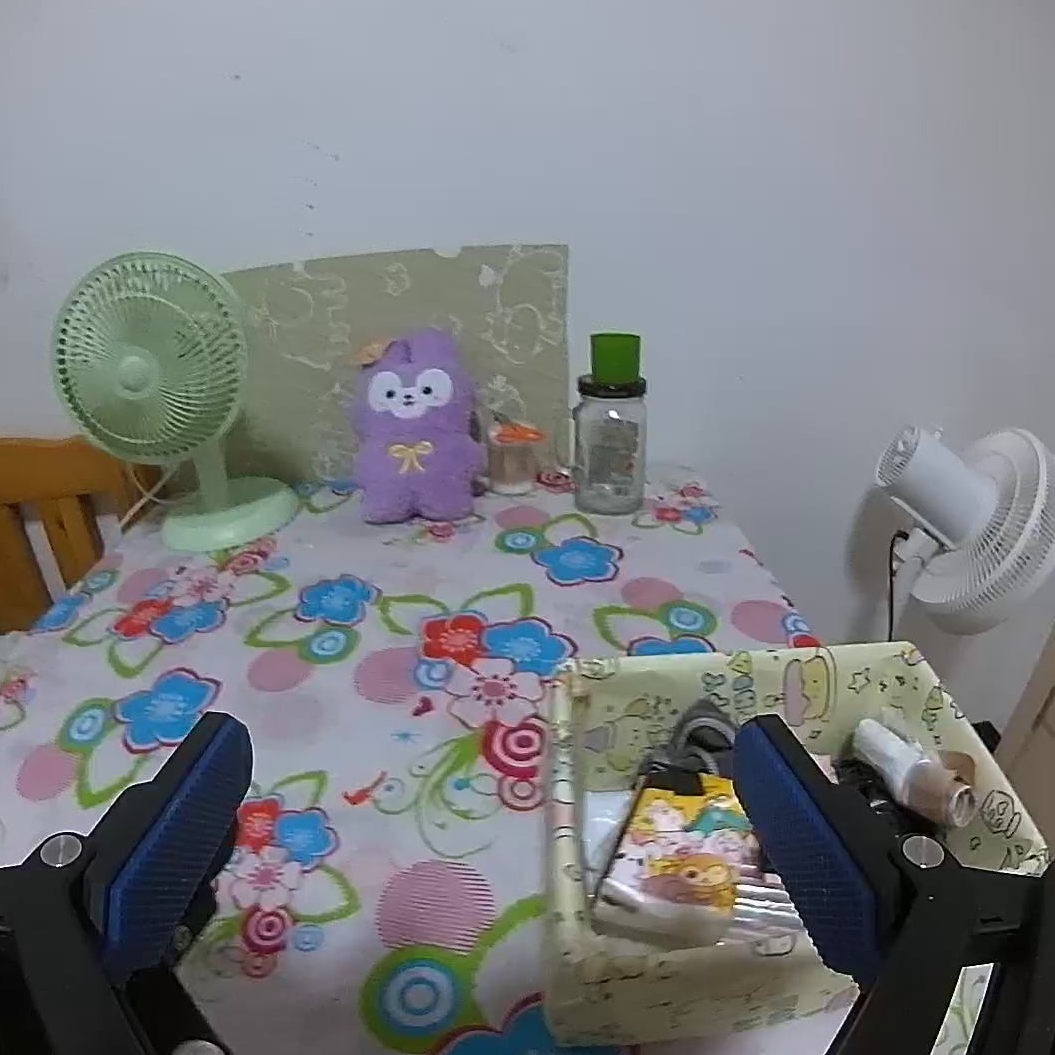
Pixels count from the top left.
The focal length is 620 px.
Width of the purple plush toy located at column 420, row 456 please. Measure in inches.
4.9 inches
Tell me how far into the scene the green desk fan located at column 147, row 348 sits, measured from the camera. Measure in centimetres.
47.8 centimetres
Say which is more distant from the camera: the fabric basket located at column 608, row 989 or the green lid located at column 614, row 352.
The green lid
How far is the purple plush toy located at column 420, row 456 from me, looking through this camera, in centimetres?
63.1 centimetres
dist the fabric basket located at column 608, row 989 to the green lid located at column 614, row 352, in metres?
0.551 metres
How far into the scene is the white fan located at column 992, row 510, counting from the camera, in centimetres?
57.5 centimetres
